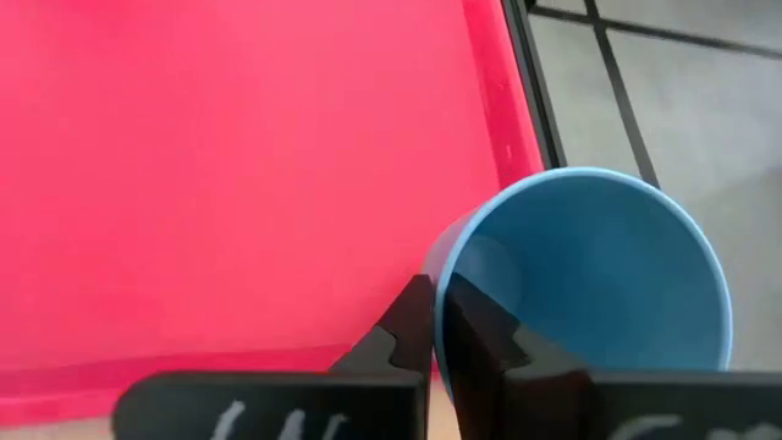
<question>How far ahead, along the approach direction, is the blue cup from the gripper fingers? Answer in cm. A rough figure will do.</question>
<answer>2 cm</answer>
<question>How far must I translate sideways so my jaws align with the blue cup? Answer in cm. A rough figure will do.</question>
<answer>right by 5 cm</answer>
